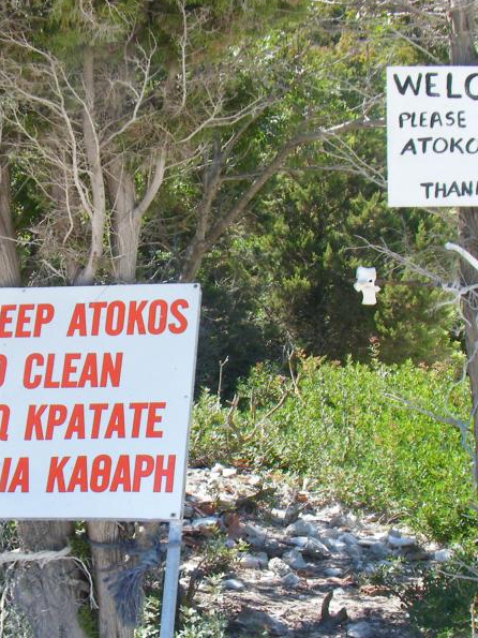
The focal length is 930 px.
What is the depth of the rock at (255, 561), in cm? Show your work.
Endpoints: (238, 561), (268, 561)
True size ≈ 22.0 cm
Size in the image = 268 - 238 = 30 px
Distance = focal length * true size / size in the image = 930 * 22.0 / 30 = 682.0 cm
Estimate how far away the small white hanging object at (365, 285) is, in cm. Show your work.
Endpoints: (361, 266), (370, 305)
True size ≈ 16.8 cm
Size in the image = sqrt((370 - 361)^2 + (305 - 266)^2) = 40 px
Distance = focal length * true size / size in the image = 930 * 16.8 / 40 = 390.6 cm
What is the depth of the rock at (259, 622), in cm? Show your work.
Endpoints: (232, 618), (288, 634)
True size ≈ 36.6 cm
Size in the image = sqrt((288 - 232)^2 + (634 - 618)^2) = 58 px
Distance = focal length * true size / size in the image = 930 * 36.6 / 58 = 586.9 cm
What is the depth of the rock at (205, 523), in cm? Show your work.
Endpoints: (190, 523), (220, 522)
True size ≈ 23.6 cm
Size in the image = sqrt((220 - 190)^2 + (523 - 522)^2) = 30 px
Distance = focal length * true size / size in the image = 930 * 23.6 / 30 = 731.6 cm
